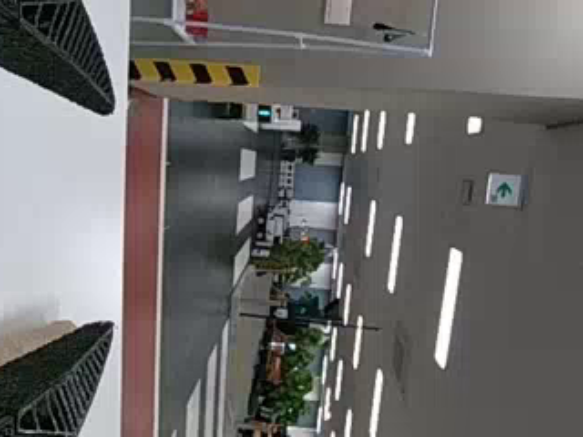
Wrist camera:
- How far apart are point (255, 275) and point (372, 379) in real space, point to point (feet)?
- 10.8 feet.
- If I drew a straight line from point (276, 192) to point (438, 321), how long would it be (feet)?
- 23.1 feet.
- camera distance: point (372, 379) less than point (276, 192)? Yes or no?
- Yes.
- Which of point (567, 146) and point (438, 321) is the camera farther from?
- Point (438, 321).
